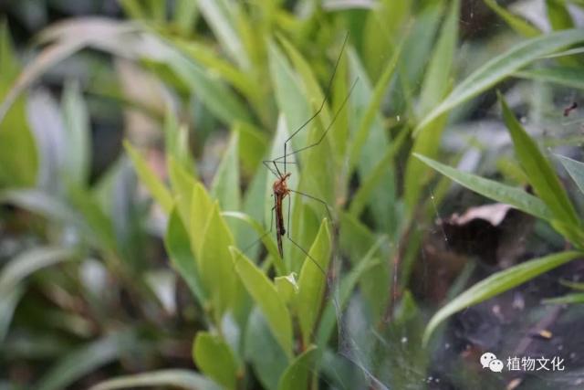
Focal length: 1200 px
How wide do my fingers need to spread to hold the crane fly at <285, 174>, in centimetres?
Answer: Around 1.7cm across.
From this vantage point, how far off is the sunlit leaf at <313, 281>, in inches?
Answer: Estimated at 9.6in.
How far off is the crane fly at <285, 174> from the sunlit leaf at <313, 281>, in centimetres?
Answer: The distance is about 2.8cm.
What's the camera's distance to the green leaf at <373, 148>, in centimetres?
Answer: About 29.1cm.
